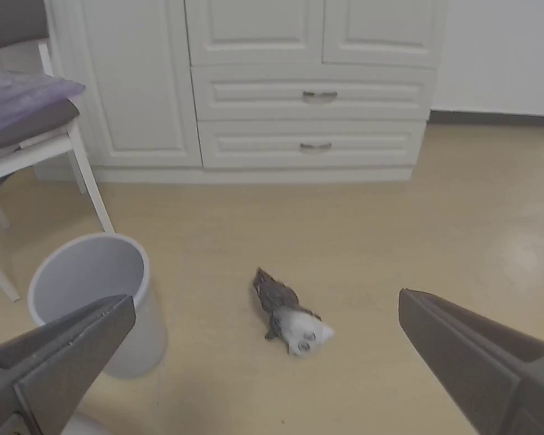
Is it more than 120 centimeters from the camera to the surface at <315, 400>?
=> No
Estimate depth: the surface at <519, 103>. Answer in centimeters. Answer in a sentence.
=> From the lens, the surface at <519, 103> is about 138.3 centimeters away.
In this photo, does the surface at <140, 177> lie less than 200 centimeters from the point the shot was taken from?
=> Yes
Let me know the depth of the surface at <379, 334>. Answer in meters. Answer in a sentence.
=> The range from the camera to the surface at <379, 334> is 0.636 meters.
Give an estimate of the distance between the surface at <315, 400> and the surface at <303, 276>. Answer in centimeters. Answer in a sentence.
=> The direct distance between the surface at <315, 400> and the surface at <303, 276> works out to 31.0 centimeters.
